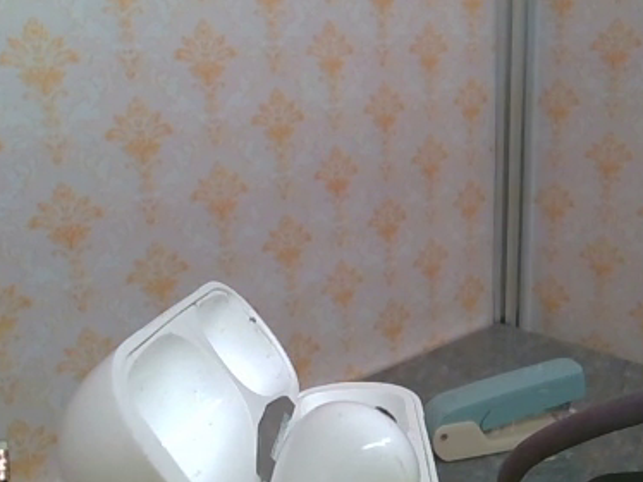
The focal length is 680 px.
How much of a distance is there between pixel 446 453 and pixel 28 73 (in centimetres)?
45.2

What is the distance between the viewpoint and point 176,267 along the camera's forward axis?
2.064ft

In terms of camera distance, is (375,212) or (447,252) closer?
(375,212)

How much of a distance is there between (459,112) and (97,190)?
45.7cm

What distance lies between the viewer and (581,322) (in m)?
0.86

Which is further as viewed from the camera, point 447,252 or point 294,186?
point 447,252

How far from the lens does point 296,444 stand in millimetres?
69

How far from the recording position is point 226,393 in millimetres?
77

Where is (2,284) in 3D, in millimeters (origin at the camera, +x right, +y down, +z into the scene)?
(-251, 35, 538)

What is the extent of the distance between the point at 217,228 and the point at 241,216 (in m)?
0.03

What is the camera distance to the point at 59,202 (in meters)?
0.56

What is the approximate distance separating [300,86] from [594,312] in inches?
18.30

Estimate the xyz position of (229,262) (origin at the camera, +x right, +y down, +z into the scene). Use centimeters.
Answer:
(-8.9, 2.2, 66.4)

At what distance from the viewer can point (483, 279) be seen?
0.91 m

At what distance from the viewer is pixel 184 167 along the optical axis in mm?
622

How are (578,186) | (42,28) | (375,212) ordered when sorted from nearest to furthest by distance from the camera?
(42,28) < (375,212) < (578,186)

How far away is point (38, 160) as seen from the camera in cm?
54.5

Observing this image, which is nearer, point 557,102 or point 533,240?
point 557,102

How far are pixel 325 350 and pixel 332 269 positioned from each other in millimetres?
92

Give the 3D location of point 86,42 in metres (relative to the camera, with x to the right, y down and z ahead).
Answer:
(-0.186, -0.157, 0.558)

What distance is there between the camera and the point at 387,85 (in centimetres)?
75.9

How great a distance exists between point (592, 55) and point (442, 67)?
172 millimetres

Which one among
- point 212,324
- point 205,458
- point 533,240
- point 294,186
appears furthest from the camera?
point 533,240
